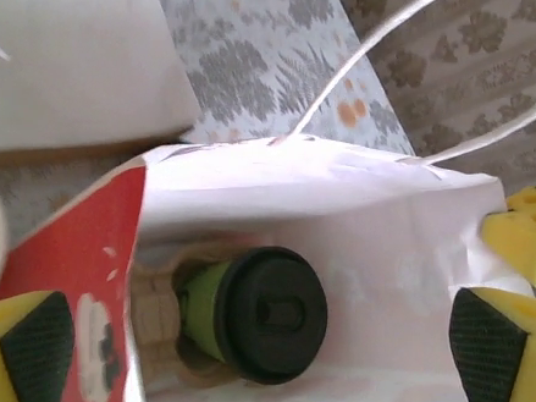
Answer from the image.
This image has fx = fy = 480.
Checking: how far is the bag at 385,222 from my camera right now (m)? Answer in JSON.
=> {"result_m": 0.299}
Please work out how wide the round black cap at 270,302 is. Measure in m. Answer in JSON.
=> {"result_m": 0.076}
